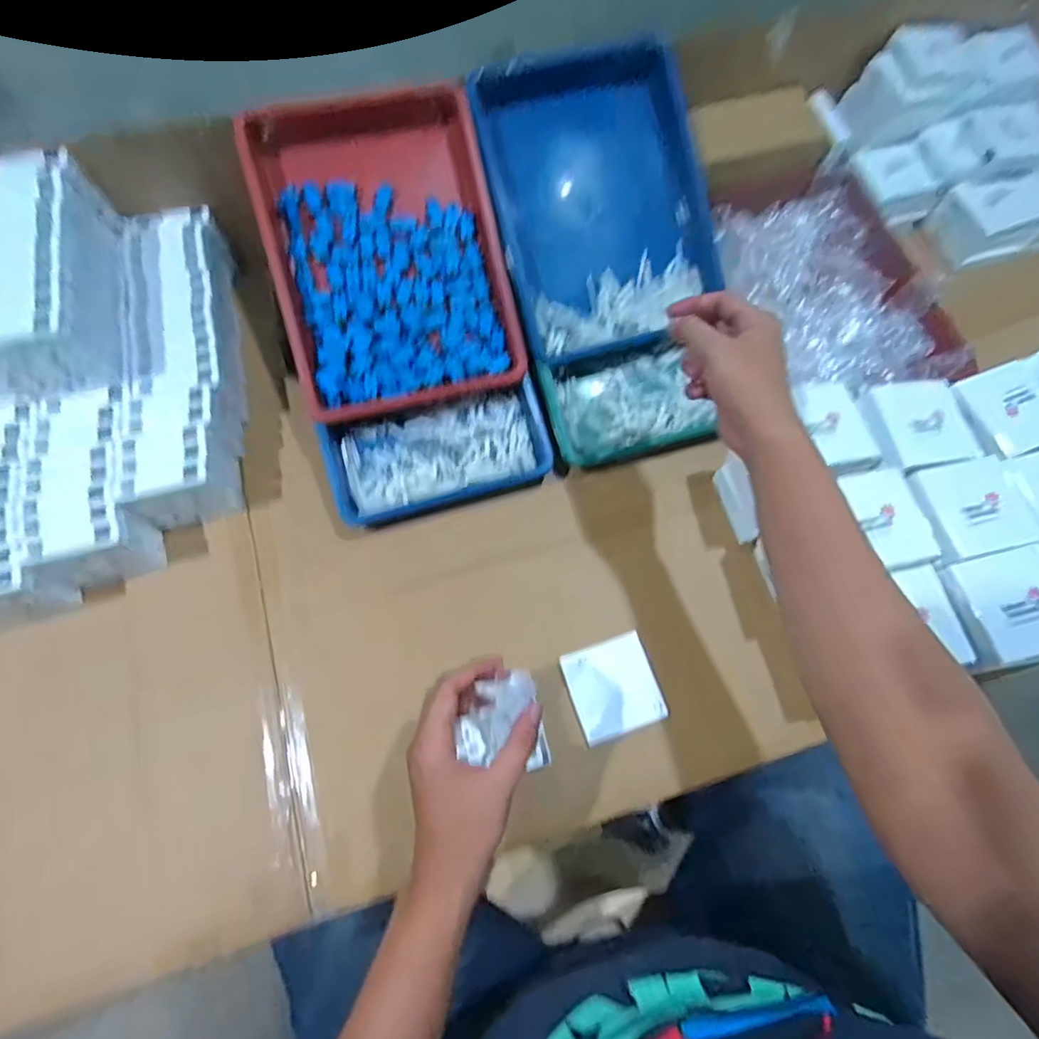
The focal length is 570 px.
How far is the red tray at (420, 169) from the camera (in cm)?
60.3
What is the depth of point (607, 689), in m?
0.564
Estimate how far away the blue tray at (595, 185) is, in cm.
64.6
